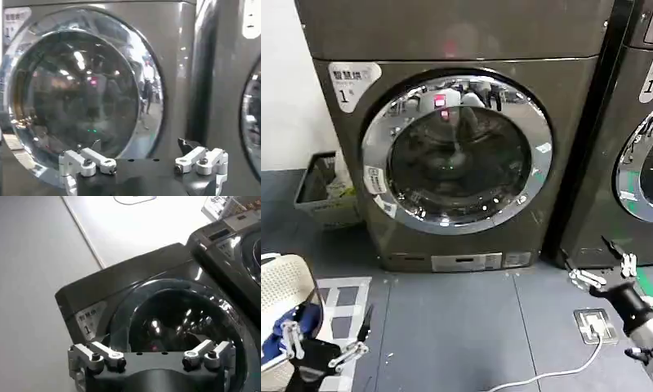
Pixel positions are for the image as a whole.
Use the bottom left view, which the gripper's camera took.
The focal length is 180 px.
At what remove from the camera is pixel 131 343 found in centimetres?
62.8

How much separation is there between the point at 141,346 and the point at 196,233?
2.209 feet

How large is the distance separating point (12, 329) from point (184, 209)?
2.491 m

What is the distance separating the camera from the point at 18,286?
162.4cm

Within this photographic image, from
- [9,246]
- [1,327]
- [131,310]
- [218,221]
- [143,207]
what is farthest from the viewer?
[143,207]

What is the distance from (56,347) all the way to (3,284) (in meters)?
0.802

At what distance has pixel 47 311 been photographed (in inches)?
59.47

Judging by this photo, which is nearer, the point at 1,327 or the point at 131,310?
the point at 131,310

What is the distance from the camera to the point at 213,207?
228.0cm

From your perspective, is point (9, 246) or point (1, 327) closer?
point (1, 327)

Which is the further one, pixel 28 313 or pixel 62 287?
pixel 28 313

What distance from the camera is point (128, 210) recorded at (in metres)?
2.370

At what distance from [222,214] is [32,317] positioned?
93.09 inches

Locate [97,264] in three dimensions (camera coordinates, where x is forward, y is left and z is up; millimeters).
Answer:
(1826, 334, 296)

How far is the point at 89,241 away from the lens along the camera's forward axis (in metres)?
2.004

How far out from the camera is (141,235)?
2.127m

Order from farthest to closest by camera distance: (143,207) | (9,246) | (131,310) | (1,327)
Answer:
1. (143,207)
2. (9,246)
3. (1,327)
4. (131,310)

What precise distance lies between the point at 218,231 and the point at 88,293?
774 mm

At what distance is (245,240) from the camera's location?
3.018ft

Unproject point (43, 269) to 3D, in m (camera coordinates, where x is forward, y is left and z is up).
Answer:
(1.741, 0.835, 0.232)

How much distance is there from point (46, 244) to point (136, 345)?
1.723m

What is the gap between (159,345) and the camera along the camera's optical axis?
2.157ft

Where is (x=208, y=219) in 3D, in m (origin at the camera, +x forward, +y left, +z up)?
(2.383, -1.084, 1.034)
